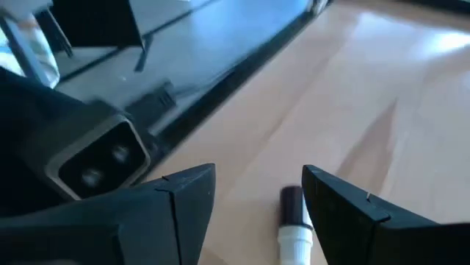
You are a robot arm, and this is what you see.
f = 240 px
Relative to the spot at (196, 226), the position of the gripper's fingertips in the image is higher.
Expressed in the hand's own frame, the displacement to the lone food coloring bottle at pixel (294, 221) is 1.9 cm right, 3.6 cm down and 0.9 cm forward.
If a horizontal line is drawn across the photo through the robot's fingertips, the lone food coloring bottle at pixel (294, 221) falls below it.
